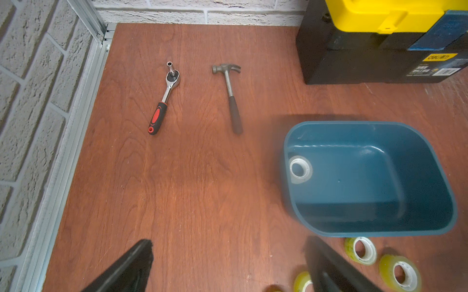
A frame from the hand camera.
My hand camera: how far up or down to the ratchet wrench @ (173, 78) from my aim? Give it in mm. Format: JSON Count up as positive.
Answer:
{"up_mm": 56}
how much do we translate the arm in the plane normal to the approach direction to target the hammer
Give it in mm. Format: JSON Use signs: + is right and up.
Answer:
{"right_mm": -17, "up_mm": 74}
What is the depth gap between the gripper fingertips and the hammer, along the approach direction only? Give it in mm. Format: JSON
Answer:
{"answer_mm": 356}
